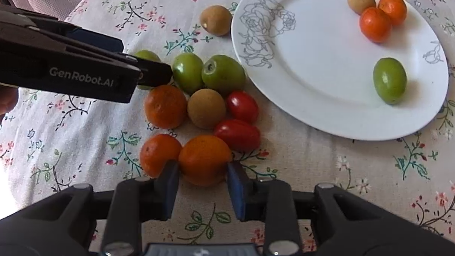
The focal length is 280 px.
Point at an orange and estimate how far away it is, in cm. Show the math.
Position in the image: (204, 158)
Edges: (191, 176), (217, 137)
Span in the image = sqrt((217 - 191)^2 + (176 - 137)^2) = 47 px
Real span: about 2.5 cm
Depth = focal length * real span / span in the image = 280 * 2.5 / 47 = 14.9 cm
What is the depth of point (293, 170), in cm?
17.4
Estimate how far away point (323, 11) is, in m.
0.246
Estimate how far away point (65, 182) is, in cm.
20.0
